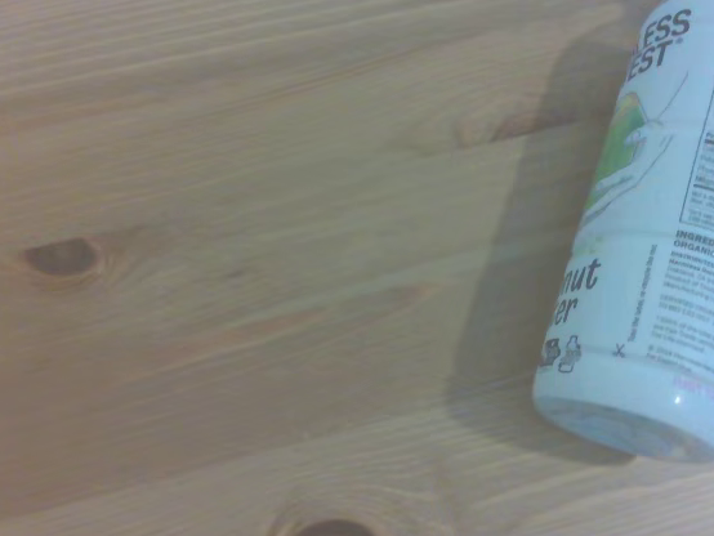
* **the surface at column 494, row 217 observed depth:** 308 millimetres
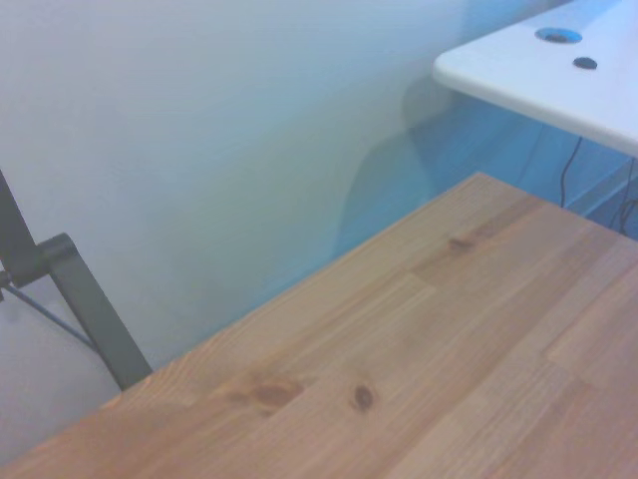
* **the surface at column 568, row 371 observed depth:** 436 millimetres
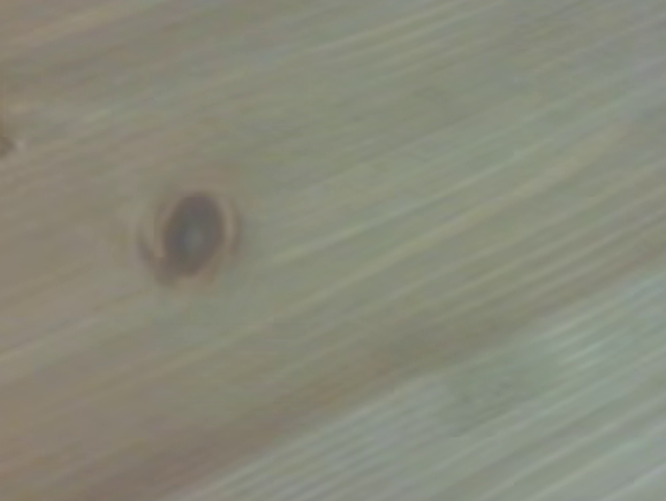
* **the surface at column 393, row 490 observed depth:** 212 millimetres
